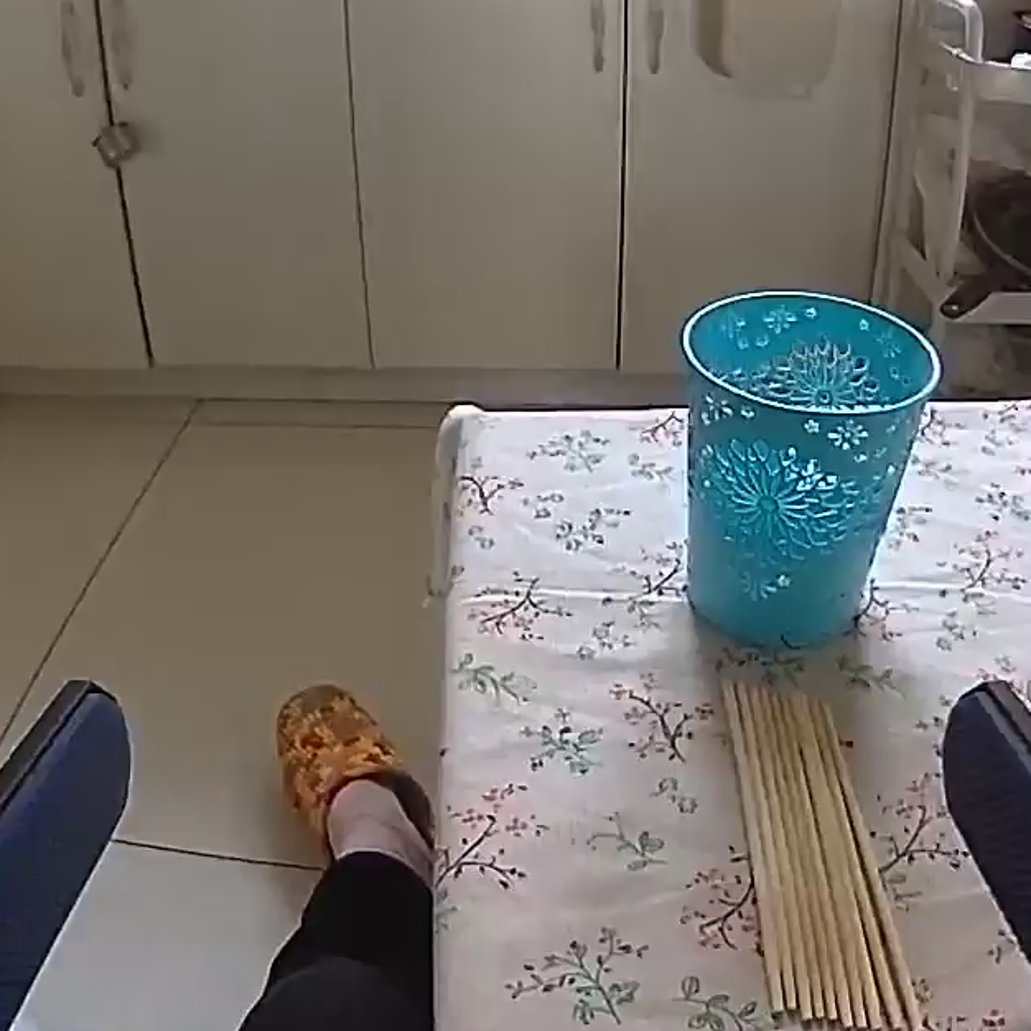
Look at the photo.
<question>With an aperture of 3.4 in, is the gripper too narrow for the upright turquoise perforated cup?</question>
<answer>Yes</answer>
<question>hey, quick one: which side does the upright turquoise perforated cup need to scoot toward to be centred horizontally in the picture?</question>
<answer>Left</answer>
